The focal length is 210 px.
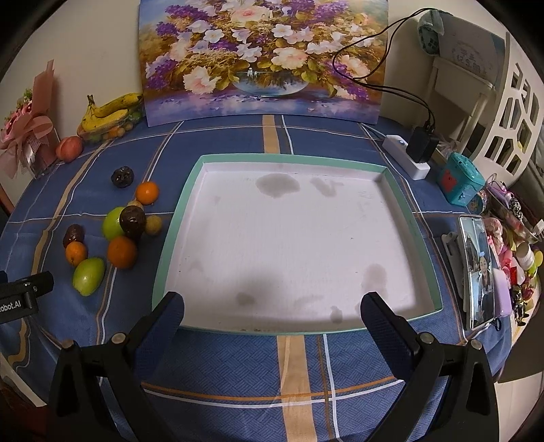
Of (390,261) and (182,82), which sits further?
(182,82)

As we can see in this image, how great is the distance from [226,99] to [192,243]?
0.356 metres

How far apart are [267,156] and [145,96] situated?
14.78 inches

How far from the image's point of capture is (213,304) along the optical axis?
7.43 inches

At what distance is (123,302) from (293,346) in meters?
0.186

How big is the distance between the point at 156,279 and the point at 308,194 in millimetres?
213

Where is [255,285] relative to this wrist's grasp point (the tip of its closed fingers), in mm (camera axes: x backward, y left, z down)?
(-73, 16, 15)

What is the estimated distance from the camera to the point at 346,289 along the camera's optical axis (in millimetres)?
201

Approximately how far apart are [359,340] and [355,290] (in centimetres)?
5.3

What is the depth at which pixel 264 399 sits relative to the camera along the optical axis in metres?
0.137

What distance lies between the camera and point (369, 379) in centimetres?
14.4

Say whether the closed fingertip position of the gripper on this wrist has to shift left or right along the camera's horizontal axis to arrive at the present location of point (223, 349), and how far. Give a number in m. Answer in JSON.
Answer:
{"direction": "left", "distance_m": 0.044}

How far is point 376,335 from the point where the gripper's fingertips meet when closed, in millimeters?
70

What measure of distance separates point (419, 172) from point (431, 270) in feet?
0.736

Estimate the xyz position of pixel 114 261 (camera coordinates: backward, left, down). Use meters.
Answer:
(-0.184, 0.176, 0.032)

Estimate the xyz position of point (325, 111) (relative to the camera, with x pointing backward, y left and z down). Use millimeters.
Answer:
(-421, -128, -289)

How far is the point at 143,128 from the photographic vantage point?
1.342 feet

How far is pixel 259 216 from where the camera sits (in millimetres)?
250

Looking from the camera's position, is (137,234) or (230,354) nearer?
(230,354)

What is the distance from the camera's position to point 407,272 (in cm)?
21.2

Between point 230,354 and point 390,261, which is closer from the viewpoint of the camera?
point 230,354

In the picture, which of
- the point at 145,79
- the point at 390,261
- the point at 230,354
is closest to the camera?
the point at 230,354

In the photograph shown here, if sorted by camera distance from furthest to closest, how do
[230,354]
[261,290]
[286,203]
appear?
1. [286,203]
2. [261,290]
3. [230,354]

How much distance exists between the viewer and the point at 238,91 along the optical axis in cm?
38.3

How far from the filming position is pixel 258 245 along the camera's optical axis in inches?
8.94

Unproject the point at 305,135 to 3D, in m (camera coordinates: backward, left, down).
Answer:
(-0.365, -0.067, -0.187)

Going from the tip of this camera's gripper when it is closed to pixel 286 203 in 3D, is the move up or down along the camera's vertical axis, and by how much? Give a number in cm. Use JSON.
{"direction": "up", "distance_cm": 7.4}
